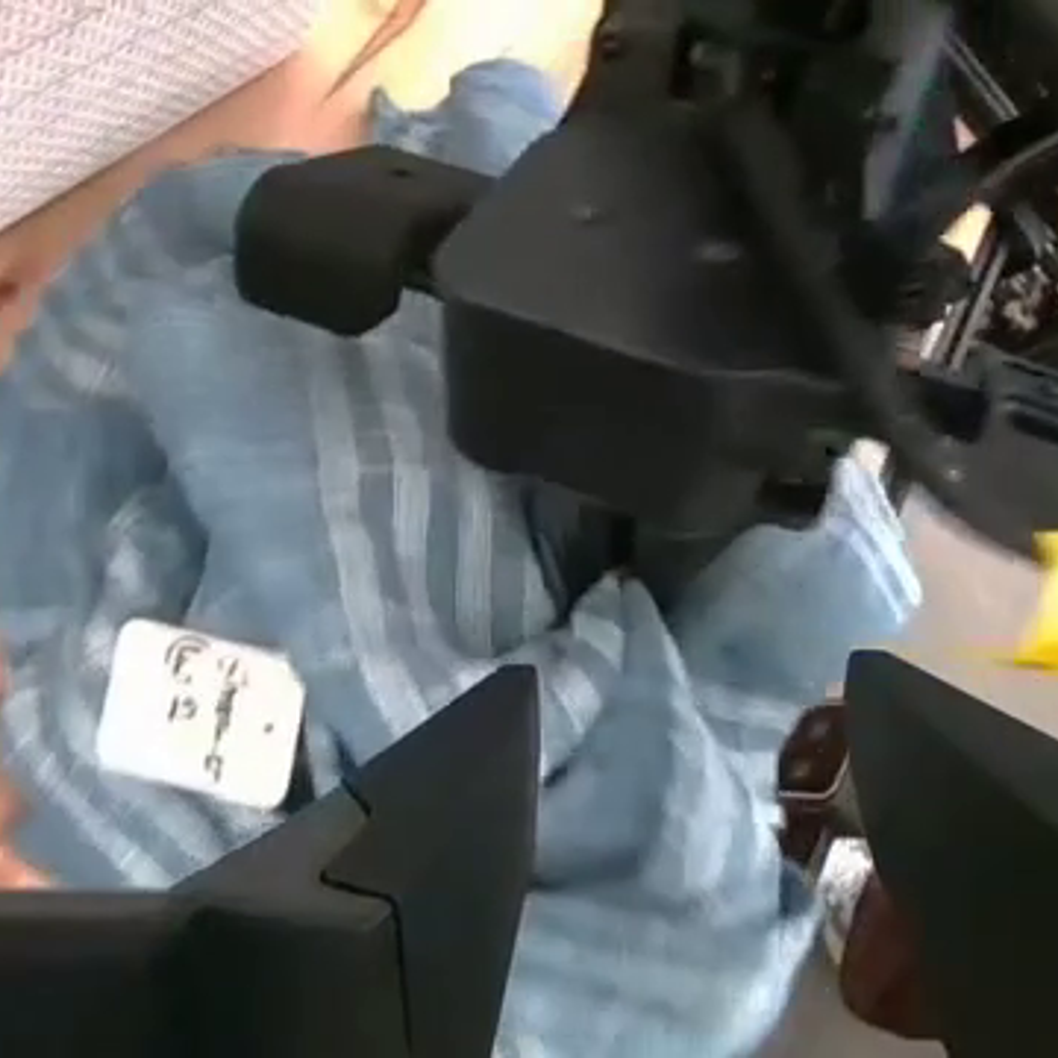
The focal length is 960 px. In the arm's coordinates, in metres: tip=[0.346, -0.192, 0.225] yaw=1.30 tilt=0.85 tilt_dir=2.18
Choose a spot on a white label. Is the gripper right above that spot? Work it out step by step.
White label: pixel (207, 715)
Going straight down, the gripper lands at: (198, 766)
Error right in the picture ≈ -0.016 m
Error up in the picture ≈ 0.009 m
Picture right, in the arm's axes = (cos(yaw), sin(yaw)) = (cos(1.30), sin(1.30)) = (0.267, 0.964)
Picture up, in the arm's axes = (-sin(yaw), cos(yaw)) = (-0.964, 0.267)
Move = error right × picture right + error up × picture up = -0.016 × (0.267, 0.964) + 0.009 × (-0.964, 0.267) = (-0.013, -0.013) m
Goal = tip + move = (0.346, -0.192) + (-0.013, -0.013) = (0.333, -0.205) m
Length of the move = √((-0.013)² + (-0.013)²) = 0.018 m
Lined up (within 0.02 m)? 0.018 < 0.02, so yes
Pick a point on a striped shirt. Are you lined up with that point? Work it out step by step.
Striped shirt: pixel (239, 530)
Going straight down, the gripper lands at: (198, 766)
Error right in the picture ≈ -0.018 m (measured parallel to the ground, though from here the point appears right of the landing spot)
Error up in the picture ≈ 0.049 m
Picture right, in the arm's axes = (cos(yaw), sin(yaw)) = (cos(1.30), sin(1.30)) = (0.267, 0.964)
Picture up, in the arm's axes = (-sin(yaw), cos(yaw)) = (-0.964, 0.267)
Move = error right × picture right + error up × picture up = -0.018 × (0.267, 0.964) + 0.049 × (-0.964, 0.267) = (-0.052, -0.004) m
Goal = tip + move = (0.346, -0.192) + (-0.052, -0.004) = (0.294, -0.196) m
Length of the move = √((-0.052)² + (-0.004)²) = 0.052 m
Lined up (within 0.02 m)? 0.052 ≥ 0.02, so no
